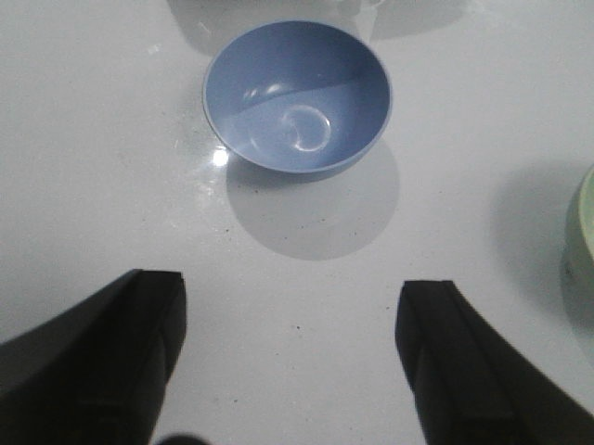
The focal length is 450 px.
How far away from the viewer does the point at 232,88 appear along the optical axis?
1.167 ft

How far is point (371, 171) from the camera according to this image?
362mm

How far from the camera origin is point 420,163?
0.366 m

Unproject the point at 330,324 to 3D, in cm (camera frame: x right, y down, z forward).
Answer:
(2.3, 8.3, 31.0)

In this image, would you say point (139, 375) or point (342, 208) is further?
point (342, 208)

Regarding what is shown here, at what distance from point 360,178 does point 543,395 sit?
289 millimetres

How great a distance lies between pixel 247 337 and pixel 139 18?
0.310m

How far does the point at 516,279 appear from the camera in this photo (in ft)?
1.070

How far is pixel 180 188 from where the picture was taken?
1.152 ft

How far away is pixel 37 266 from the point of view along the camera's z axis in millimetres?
323

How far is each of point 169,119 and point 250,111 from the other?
0.068m

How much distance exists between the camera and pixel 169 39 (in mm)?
416

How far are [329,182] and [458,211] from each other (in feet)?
0.330

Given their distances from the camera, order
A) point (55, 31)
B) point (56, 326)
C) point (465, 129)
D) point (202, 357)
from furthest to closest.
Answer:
point (55, 31) → point (465, 129) → point (202, 357) → point (56, 326)

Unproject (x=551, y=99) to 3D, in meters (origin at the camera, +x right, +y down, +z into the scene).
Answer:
(0.218, -0.088, 0.394)

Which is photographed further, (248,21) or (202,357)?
(248,21)

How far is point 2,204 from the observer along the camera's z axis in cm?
34.3

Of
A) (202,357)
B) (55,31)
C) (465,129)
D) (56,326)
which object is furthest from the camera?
(55,31)

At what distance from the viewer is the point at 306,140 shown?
369 mm

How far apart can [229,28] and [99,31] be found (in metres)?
0.117

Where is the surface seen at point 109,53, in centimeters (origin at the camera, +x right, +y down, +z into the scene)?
(-16.7, -13.2, 40.7)

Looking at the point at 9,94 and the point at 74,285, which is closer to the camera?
the point at 74,285

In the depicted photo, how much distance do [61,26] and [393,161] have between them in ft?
1.062
